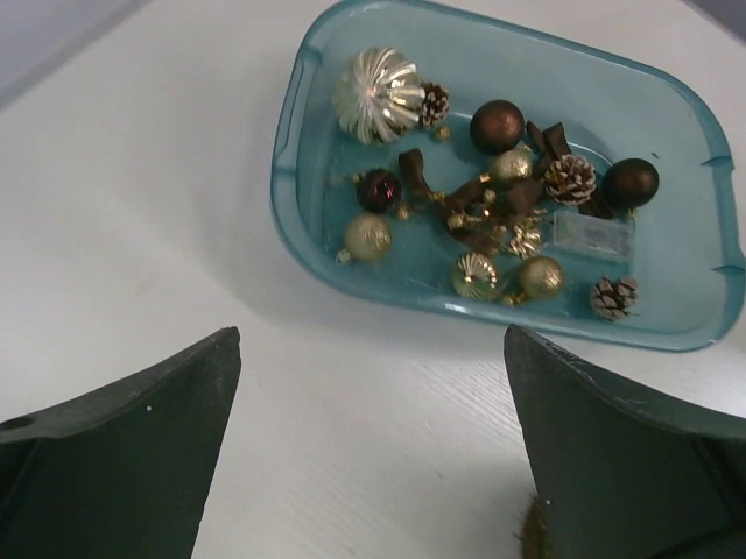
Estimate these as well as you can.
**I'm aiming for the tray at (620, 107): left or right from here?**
That's right.

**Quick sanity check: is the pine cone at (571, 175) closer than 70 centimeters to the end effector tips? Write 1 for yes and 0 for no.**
1

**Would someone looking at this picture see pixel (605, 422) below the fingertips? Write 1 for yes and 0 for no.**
1.

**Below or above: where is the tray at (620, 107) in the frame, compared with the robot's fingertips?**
The tray at (620, 107) appears above the robot's fingertips in the frame.

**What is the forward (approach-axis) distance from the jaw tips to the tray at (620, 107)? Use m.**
The tray at (620, 107) is 0.308 meters ahead.

